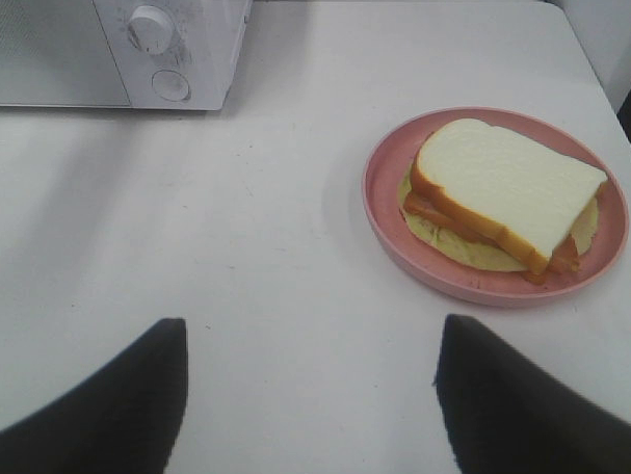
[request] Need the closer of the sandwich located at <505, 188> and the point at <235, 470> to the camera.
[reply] It looks like the point at <235, 470> is nearer.
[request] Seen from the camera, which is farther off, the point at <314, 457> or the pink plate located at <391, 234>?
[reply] Looks like the pink plate located at <391, 234>.
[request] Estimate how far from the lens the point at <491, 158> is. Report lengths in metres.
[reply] Roughly 0.412m.
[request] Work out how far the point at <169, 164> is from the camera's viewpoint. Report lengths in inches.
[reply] Close to 19.6in.
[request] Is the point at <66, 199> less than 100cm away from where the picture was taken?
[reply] Yep
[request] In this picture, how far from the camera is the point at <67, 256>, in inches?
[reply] Maybe 17.0in.
